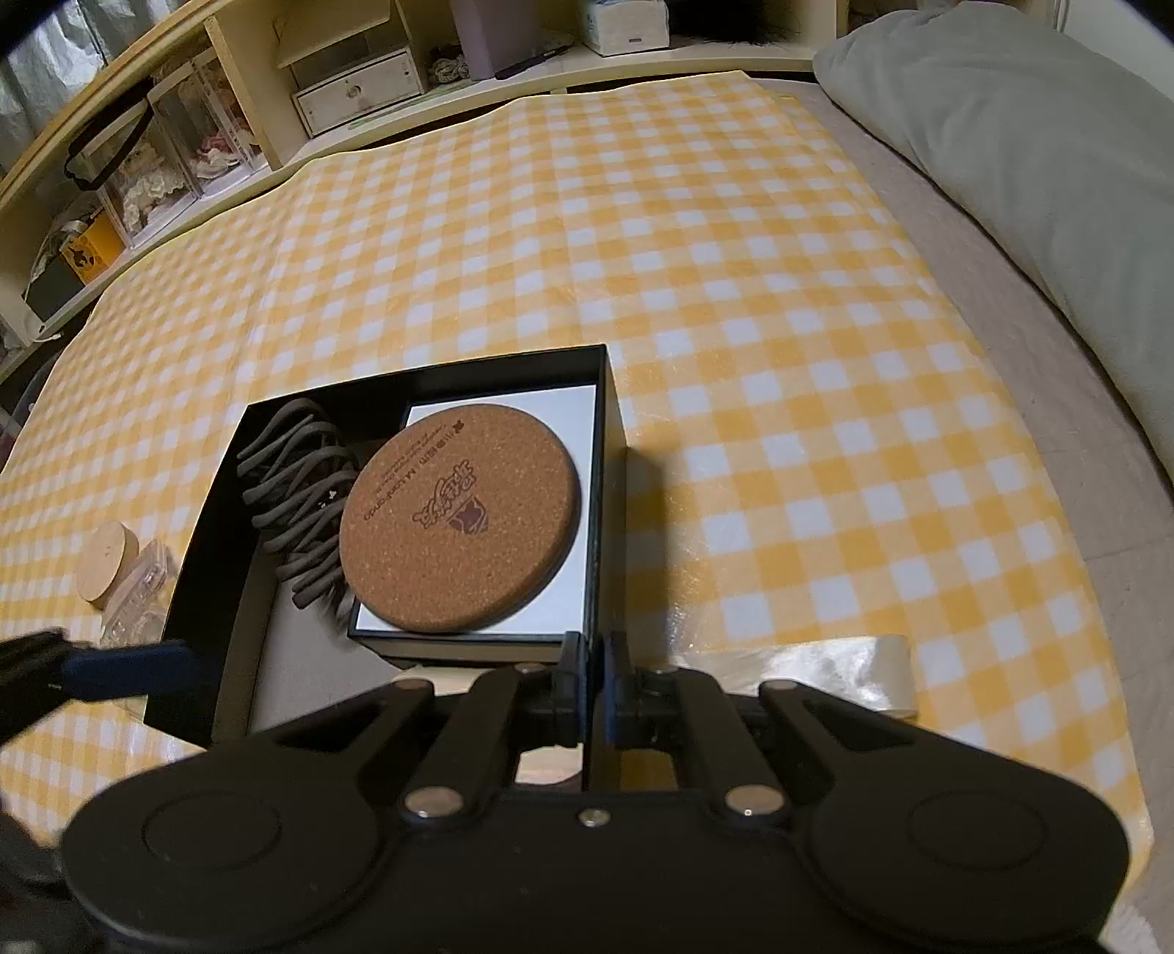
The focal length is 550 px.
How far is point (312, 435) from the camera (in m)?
0.238
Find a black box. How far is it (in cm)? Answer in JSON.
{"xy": [221, 601], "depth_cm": 21.9}
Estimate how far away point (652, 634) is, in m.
0.220
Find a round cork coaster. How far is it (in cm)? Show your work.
Pixel: (462, 511)
Edges: (370, 608), (549, 429)
Span in the image = sqrt((549 - 370)^2 + (608 - 429)^2) = 253 px
Real span ≈ 9.5 cm
Distance from the camera = focal length * real span / span in the image = 550 * 9.5 / 253 = 20.7 cm
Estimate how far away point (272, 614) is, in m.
0.253
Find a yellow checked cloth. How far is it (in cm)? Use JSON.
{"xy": [833, 468], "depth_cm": 24.3}
